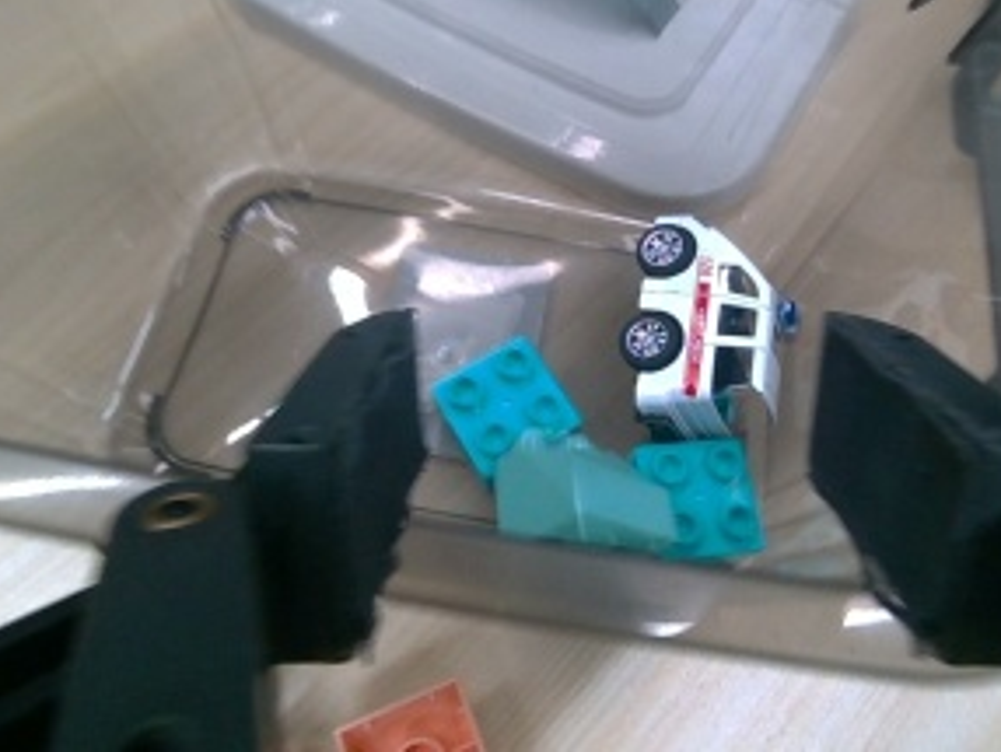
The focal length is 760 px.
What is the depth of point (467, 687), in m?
0.208
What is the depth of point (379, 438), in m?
0.082
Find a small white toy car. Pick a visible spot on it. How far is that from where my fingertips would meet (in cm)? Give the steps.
Where the fingertips would meet: pixel (620, 382), depth ≈ 11.4 cm
Small white toy car: pixel (712, 320), depth ≈ 20.4 cm
Ahead = object depth - fingertip depth = 20.4 - 11.4 = 9.0 cm
Right of the fingertips ≈ 3.2 cm
Down from the fingertips ≈ -1.1 cm
Distance = sqrt(ahead^2 + right^2 + down^2) = sqrt(9.0^2 + 3.2^2 + (-1.1)^2) = 9.6 cm
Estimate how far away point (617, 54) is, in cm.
29.4
